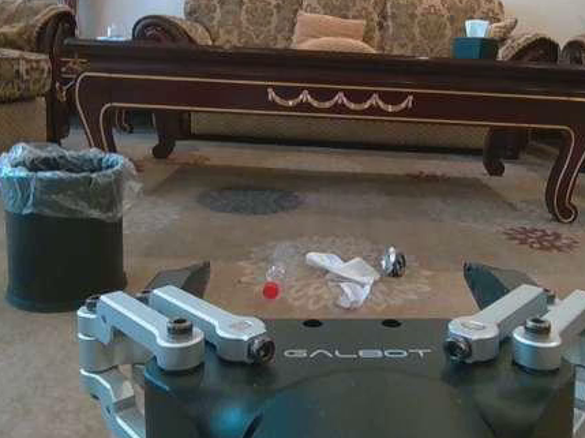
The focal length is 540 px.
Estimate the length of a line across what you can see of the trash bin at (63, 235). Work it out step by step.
Real size ≈ 32.2 cm
Opposite edges: (60, 310), (68, 151)
Size in pixels = √((68 - 60)² + (310 - 151)²) = 159 px
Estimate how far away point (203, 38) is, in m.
3.21
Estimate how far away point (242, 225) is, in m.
1.57
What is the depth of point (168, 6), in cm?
374.0
